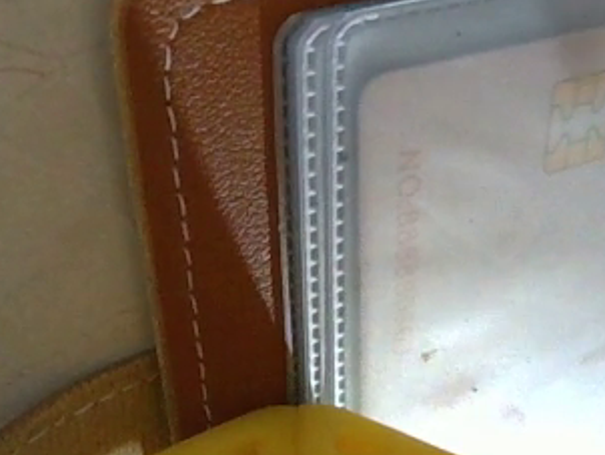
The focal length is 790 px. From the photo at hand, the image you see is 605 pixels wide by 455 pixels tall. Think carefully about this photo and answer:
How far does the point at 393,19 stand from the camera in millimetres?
73

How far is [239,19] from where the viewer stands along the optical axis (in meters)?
0.068

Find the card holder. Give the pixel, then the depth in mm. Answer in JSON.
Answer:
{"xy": [205, 189], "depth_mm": 75}

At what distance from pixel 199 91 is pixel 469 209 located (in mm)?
35

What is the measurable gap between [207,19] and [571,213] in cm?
5.3

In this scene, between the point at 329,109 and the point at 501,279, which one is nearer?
the point at 329,109

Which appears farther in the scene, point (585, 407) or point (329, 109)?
point (585, 407)

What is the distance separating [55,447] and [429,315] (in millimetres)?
44

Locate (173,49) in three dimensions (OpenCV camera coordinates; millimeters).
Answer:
(-11, -15, 67)

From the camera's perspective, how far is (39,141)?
68 millimetres

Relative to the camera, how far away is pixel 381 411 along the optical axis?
0.324 ft

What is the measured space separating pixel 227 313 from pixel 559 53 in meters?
0.045

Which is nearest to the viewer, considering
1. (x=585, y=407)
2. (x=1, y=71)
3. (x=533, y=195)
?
(x=1, y=71)

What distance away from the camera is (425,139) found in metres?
0.082

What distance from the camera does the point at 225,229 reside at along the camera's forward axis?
0.258 ft

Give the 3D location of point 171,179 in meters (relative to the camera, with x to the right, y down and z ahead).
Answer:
(-0.012, -0.005, 0.073)

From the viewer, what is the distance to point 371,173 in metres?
0.081

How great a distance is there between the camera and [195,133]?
72mm
